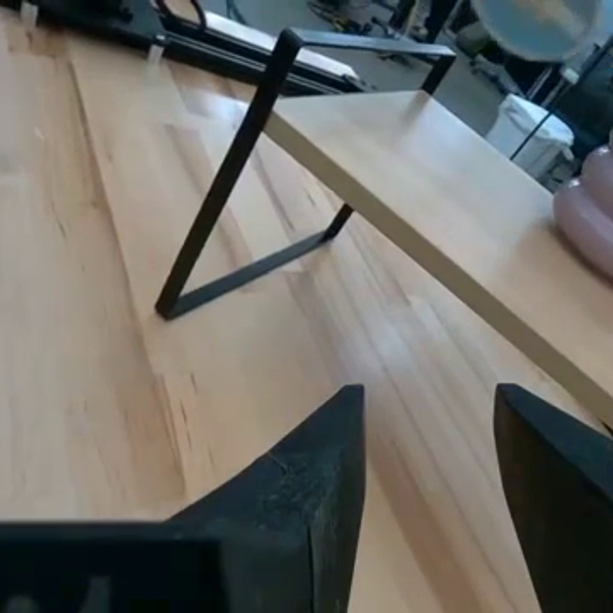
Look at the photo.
Estimate the vertical offset, in the gripper's own frame, from the end-effector axis to the pale wooden board @ column 428, row 181.
0.017 meters up in the tool frame.
What is the remaining forward travel for the fingers to reach the pale wooden board @ column 428, row 181?
Around 0.198 meters to go.
